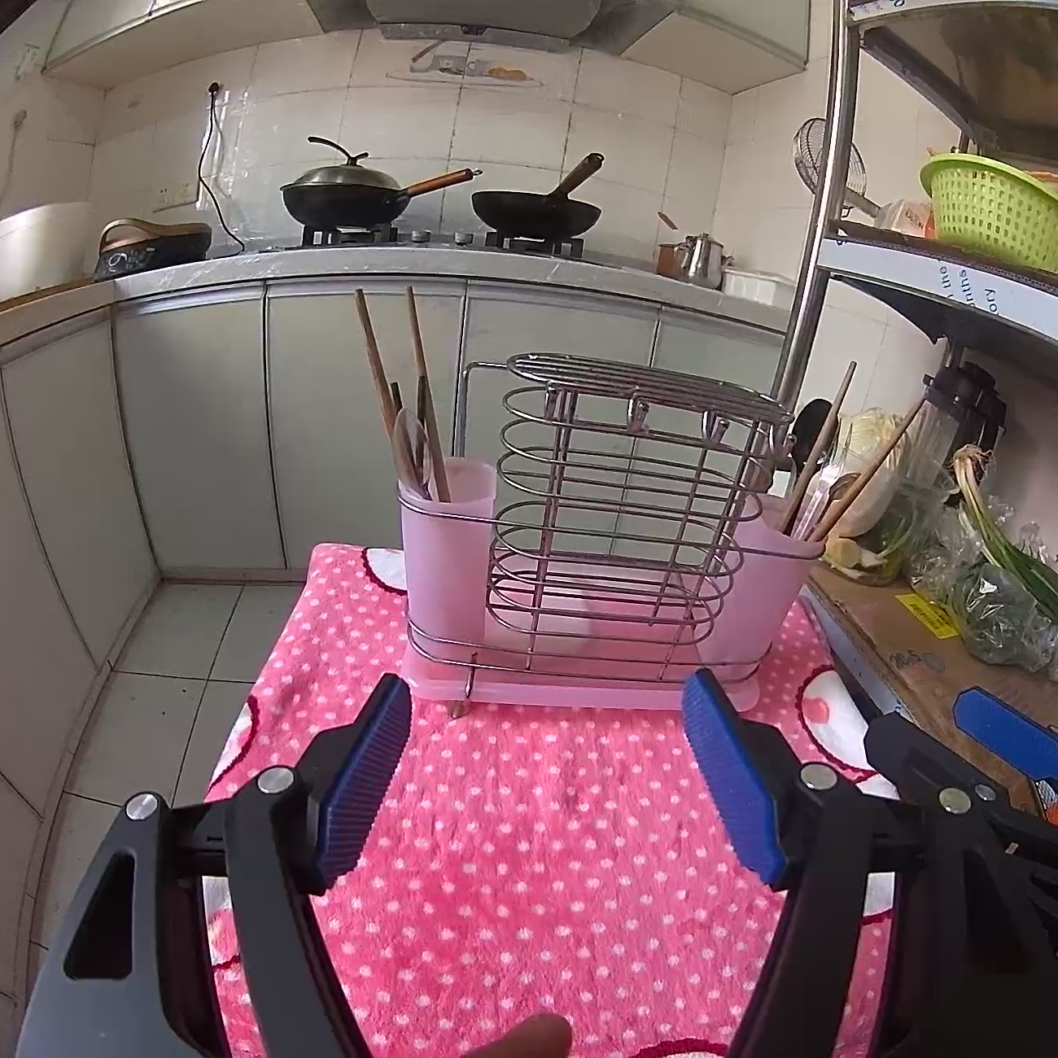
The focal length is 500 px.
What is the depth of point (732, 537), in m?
0.31
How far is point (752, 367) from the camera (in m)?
1.05
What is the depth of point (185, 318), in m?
0.73
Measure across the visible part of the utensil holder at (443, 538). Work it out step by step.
Actual size ≈ 13.3 cm
Edges: (435, 654), (449, 457)
Size in pixels = √((449 − 435)² + (654 − 457)²) = 197 px
